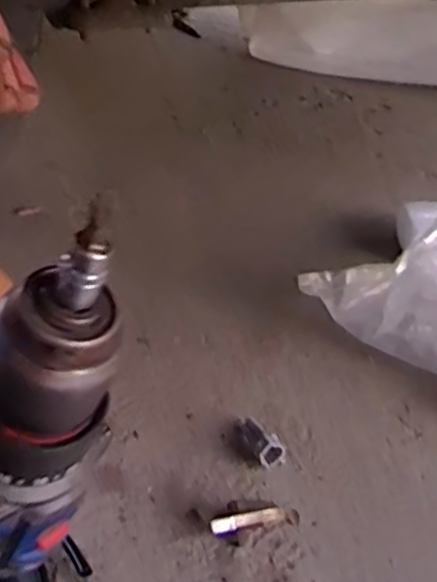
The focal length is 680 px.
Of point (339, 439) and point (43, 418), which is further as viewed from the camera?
point (339, 439)

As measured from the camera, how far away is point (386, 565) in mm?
422

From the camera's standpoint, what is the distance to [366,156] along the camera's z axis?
0.880 metres

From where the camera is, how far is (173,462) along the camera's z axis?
1.497 feet

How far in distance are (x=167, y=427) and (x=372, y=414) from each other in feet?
0.507

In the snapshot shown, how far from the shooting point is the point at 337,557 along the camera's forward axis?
1.382 ft

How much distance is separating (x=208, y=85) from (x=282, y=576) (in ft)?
2.730

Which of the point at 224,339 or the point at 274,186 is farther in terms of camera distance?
the point at 274,186

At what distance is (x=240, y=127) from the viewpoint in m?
0.934

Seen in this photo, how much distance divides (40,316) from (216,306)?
40.5cm

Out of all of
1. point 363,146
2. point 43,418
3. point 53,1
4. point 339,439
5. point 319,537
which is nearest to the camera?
point 43,418

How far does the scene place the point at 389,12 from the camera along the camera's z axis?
1.135m

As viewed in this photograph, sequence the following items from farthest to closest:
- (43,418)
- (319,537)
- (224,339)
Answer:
1. (224,339)
2. (319,537)
3. (43,418)

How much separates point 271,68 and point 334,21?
0.130 metres

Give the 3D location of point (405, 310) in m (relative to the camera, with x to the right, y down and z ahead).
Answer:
(0.149, 0.016, 0.549)

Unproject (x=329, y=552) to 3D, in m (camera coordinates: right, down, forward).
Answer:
(0.068, 0.160, 0.421)

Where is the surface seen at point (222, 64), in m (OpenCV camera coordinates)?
(0.007, -0.390, 1.173)

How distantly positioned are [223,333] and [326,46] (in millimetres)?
801

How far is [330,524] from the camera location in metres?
0.438

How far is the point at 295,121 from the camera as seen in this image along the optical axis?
3.157 feet

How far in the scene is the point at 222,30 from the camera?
1.354m

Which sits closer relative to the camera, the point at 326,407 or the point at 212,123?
the point at 326,407

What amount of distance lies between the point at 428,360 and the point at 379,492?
0.418 ft
